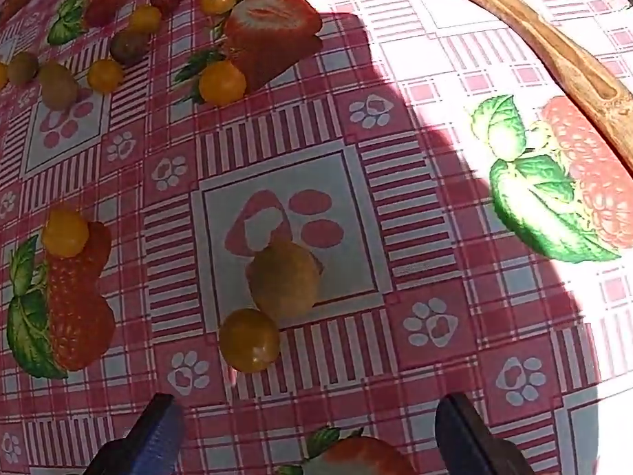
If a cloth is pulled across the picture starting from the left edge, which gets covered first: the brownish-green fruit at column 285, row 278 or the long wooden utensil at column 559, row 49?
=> the brownish-green fruit
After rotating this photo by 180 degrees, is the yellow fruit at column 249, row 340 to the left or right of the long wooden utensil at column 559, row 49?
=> right
